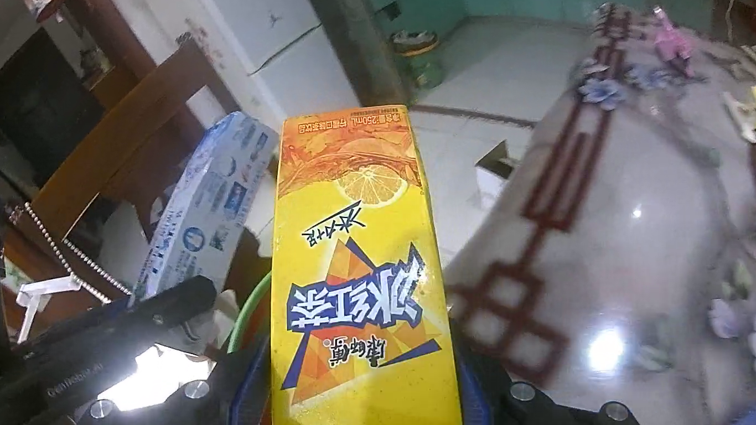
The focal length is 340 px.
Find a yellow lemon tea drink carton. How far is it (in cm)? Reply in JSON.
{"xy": [362, 351], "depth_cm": 9.2}
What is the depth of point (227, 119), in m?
0.195
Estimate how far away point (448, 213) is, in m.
1.233
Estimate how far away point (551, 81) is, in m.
1.462
